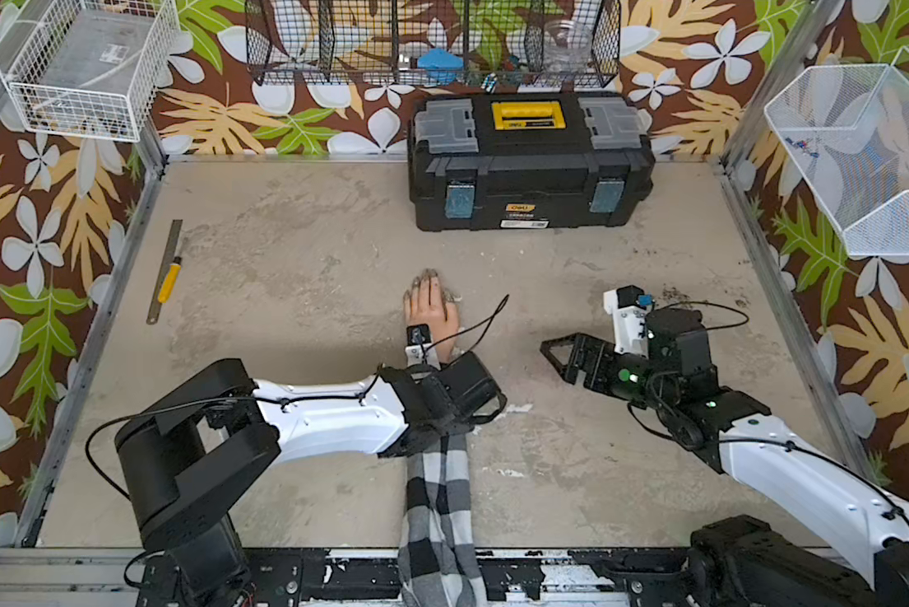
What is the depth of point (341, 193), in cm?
117.8
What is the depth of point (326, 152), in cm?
127.1
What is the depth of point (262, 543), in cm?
79.4
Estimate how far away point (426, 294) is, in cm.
100.0
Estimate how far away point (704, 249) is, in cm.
110.4
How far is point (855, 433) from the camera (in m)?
0.934
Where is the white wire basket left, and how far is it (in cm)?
(85, 57), 86.8 cm
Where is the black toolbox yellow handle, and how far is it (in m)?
(538, 159), 0.990 m
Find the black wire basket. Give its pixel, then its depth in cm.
(488, 19), 99.5 cm
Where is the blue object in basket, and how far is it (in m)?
(437, 62), 0.962 m
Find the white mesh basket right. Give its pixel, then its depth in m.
(900, 164), 0.831 m
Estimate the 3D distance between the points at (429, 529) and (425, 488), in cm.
5.2
